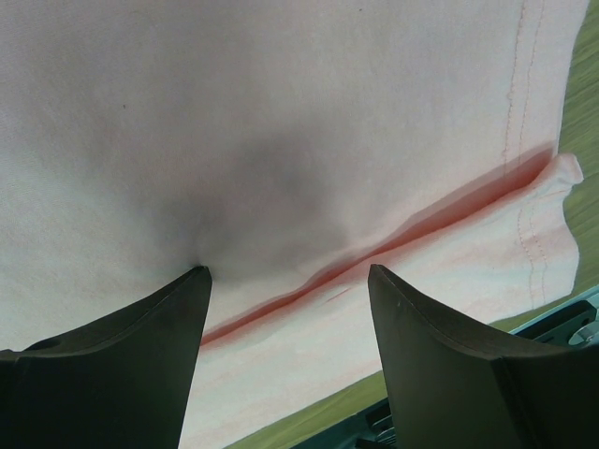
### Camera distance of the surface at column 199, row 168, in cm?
12.5 centimeters

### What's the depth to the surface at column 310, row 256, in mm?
163 millimeters

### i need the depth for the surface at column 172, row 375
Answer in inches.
4.2 inches

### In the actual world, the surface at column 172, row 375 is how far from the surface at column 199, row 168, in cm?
6.6 centimeters

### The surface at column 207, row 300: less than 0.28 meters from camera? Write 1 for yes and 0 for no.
1

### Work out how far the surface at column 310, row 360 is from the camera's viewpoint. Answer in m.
0.216 meters

